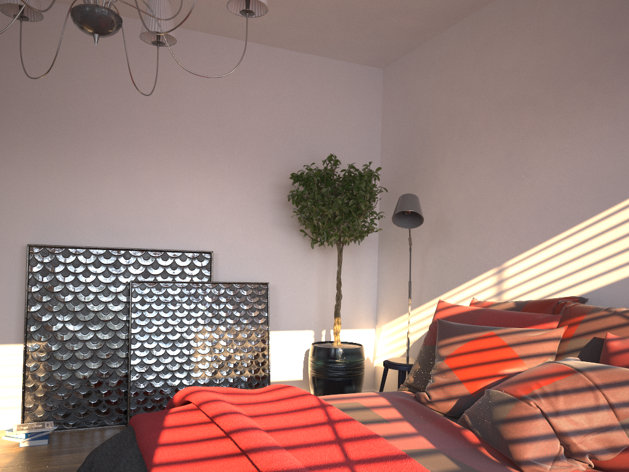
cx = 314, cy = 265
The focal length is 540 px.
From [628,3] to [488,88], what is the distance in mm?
986

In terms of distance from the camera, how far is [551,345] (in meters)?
2.43

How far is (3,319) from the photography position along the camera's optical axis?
363cm

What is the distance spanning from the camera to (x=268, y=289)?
4204mm

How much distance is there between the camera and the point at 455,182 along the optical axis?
12.7 ft

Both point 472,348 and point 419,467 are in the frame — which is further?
point 472,348

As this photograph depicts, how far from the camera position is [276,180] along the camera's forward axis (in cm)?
441

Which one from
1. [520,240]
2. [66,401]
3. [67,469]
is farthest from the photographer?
[66,401]

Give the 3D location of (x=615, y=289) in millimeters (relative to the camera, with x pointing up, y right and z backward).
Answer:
(-118, 1495, -2704)

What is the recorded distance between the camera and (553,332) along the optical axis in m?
2.47

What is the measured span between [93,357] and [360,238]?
209 cm

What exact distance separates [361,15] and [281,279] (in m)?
2.05

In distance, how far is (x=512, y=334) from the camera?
2.52 metres

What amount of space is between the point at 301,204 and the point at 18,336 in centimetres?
214

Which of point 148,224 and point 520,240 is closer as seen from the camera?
point 520,240

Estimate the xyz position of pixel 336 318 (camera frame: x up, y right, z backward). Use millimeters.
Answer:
(-405, 174, -4227)

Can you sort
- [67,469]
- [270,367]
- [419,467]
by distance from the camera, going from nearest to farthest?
1. [419,467]
2. [67,469]
3. [270,367]

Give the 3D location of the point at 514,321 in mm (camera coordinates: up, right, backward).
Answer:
(-273, 991, -2696)

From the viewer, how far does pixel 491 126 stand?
3.54m

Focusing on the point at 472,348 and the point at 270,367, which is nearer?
the point at 472,348

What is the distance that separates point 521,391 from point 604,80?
182cm

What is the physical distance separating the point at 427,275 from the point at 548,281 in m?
1.15

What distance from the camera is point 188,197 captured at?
4125 millimetres
